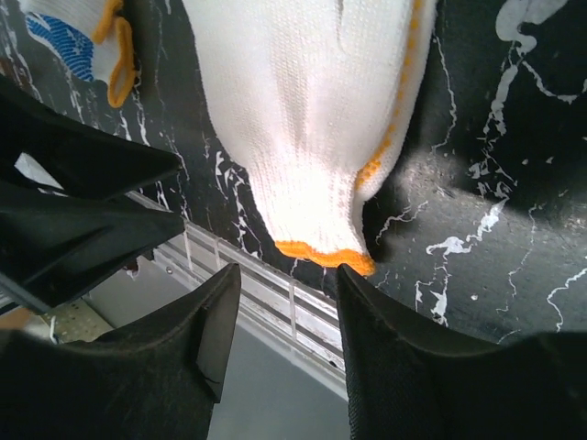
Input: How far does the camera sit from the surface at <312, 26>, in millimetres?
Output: 168 mm.
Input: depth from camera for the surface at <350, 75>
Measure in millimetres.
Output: 162 mm.
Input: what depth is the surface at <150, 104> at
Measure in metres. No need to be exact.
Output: 0.31 m.
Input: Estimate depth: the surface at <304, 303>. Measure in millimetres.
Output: 282 mm.
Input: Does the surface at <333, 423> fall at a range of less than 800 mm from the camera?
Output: Yes.
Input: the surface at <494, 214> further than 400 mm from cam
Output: No.
